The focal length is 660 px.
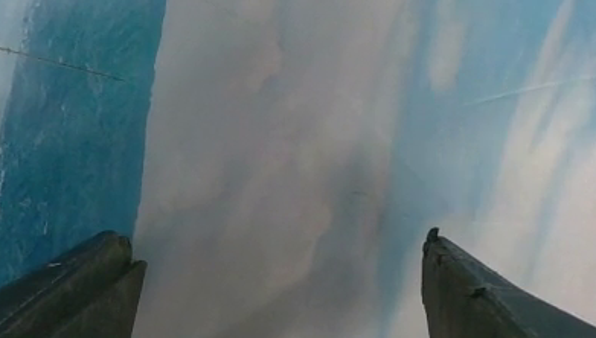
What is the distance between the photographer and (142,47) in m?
0.147

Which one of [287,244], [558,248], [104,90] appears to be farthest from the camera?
[558,248]

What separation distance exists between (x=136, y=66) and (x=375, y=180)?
66 mm

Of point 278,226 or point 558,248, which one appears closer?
point 278,226

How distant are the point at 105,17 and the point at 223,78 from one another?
1.14 inches

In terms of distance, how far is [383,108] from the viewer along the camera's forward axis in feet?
0.554

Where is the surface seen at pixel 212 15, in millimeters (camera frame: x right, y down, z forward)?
(-19, -35, 150)

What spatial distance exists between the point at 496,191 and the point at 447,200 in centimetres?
1.6

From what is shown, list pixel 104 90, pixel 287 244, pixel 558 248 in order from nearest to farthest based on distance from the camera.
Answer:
1. pixel 104 90
2. pixel 287 244
3. pixel 558 248

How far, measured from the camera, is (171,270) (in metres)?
0.157

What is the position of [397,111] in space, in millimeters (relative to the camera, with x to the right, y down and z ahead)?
(26, -15, 171)

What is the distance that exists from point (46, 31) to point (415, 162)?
0.096 m

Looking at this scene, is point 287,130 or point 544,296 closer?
point 287,130

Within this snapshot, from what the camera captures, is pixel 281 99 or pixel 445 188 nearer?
pixel 281 99

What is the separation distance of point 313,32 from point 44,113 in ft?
0.210

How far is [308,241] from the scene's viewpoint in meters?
0.168

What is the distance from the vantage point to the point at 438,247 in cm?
13.5

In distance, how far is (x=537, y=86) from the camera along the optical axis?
7.25 inches

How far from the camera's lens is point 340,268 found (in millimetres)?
172

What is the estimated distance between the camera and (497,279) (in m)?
0.109

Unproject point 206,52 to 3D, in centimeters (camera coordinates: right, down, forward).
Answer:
(-2.1, -2.7, 15.1)

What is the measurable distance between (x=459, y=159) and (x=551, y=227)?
0.039m

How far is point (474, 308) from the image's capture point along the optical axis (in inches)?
3.98
